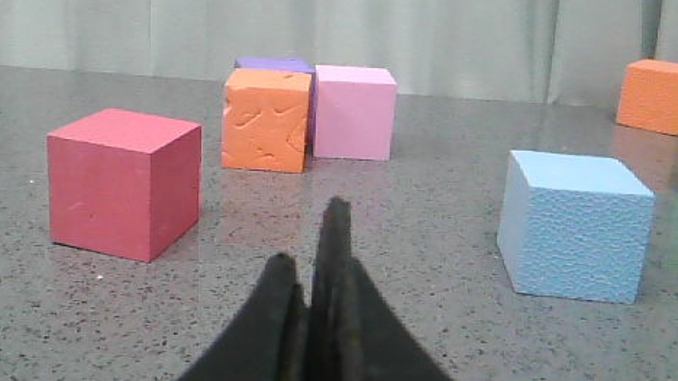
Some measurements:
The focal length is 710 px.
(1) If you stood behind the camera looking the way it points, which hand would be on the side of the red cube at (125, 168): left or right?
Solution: Left
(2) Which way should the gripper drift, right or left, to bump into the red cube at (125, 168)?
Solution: Left
